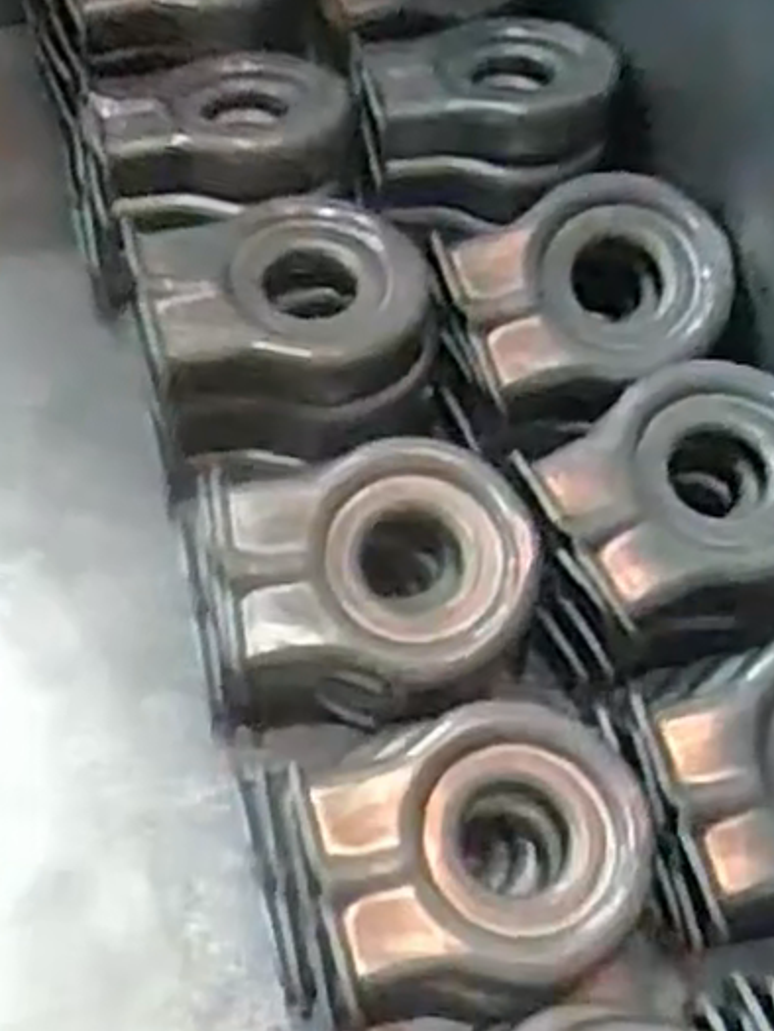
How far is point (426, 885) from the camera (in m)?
0.46
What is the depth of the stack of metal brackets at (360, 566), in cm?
55.4
